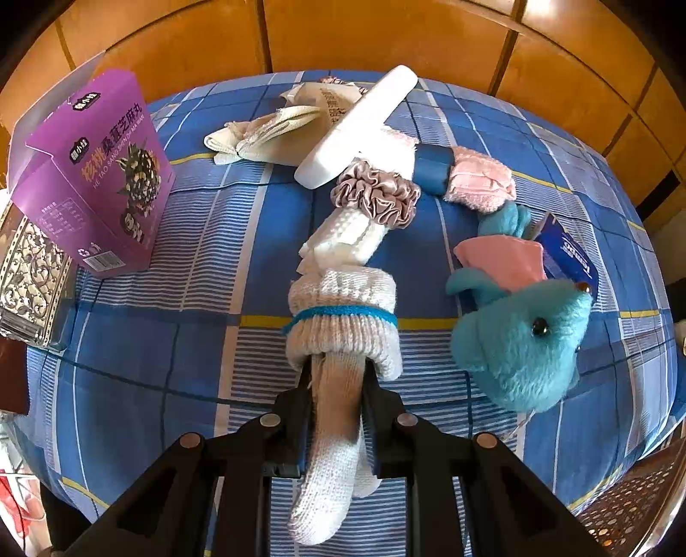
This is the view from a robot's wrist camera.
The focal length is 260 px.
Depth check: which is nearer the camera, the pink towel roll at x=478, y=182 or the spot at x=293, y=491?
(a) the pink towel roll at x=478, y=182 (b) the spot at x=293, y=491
b
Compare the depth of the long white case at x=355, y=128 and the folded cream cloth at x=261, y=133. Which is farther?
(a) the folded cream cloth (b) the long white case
a
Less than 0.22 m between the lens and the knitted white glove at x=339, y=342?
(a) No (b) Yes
b
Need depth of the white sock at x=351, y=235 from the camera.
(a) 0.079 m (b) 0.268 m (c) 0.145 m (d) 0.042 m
c
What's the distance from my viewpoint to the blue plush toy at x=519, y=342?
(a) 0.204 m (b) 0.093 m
b
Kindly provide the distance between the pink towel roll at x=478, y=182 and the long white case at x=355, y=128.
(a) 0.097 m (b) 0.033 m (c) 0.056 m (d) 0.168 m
a
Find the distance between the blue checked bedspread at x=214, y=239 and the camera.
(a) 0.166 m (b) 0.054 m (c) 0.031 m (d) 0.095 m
a
